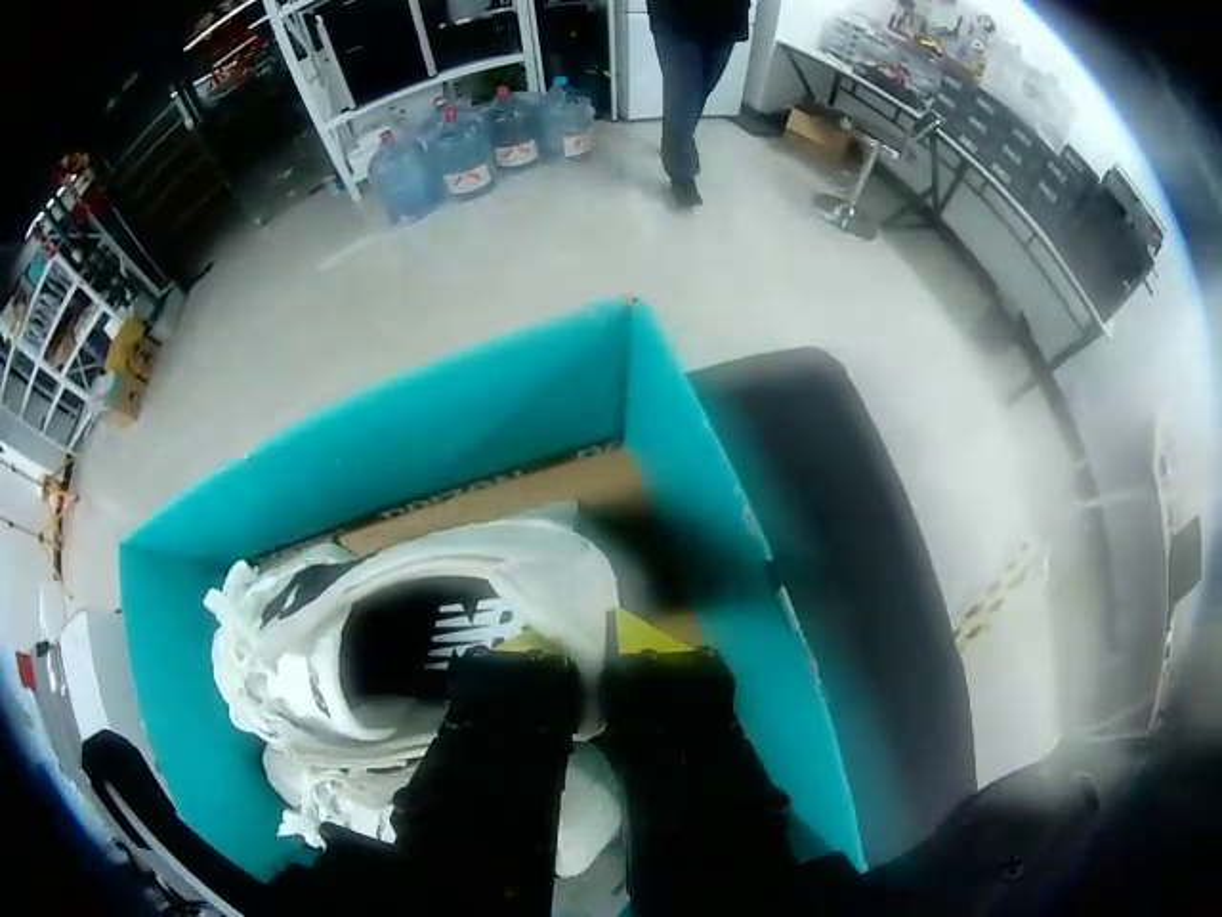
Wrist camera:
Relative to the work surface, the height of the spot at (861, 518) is 0.0 centimeters.
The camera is 28.3 centimeters above the work surface.
